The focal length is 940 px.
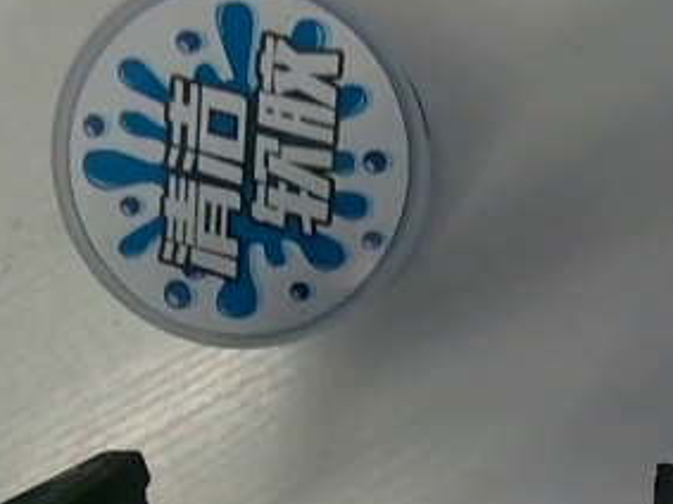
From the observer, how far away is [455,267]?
0.227m

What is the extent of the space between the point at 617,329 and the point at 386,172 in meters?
0.092

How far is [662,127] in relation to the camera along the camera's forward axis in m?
0.219

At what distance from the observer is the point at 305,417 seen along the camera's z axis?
0.766 ft

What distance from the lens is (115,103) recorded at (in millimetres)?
165

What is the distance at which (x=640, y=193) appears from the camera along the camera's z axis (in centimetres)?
22.1

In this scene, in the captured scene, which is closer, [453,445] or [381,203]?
[381,203]

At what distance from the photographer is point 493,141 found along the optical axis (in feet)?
0.737

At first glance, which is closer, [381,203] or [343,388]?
[381,203]

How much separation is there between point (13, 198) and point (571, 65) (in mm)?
139

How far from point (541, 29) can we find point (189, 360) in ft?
0.382

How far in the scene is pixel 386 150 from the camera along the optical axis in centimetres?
15.9

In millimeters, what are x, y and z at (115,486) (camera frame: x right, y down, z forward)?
(-33, 35, 138)

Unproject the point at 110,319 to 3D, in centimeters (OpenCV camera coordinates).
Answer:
(-5.6, 1.7, 23.9)

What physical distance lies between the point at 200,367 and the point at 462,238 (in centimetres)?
7.2

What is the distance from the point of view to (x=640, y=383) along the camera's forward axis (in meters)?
0.222

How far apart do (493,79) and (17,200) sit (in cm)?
11.9

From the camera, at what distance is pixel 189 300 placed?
0.165 m

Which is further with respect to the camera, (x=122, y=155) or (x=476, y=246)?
(x=476, y=246)

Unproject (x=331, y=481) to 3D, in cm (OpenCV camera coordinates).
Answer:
(-0.1, 5.8, 23.3)
